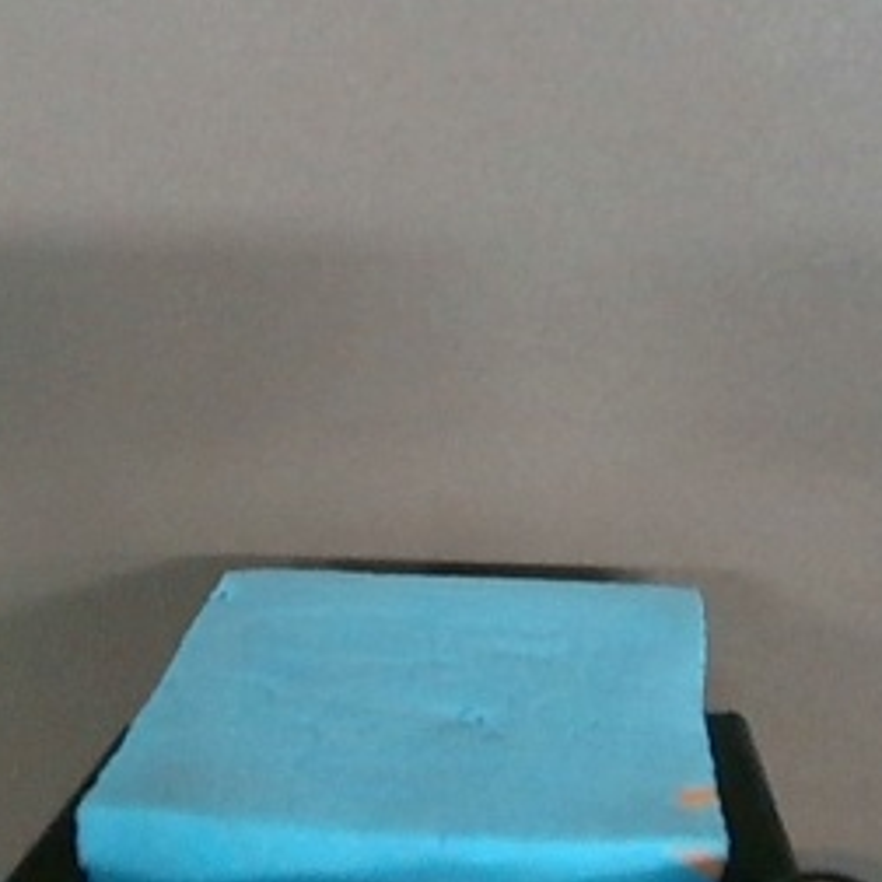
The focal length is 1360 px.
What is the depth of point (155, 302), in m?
0.181
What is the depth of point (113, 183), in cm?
17.8
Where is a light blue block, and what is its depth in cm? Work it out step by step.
Location: (400, 831)
Endpoints: (82, 840), (722, 840)
Size in pixels = 722 - 82 = 640 px
Actual size ≈ 5.8 cm
Distance from the camera = focal length × actual size / size in pixels = 1360 × 5.8 / 640 = 12.3 cm
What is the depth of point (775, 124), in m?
0.177
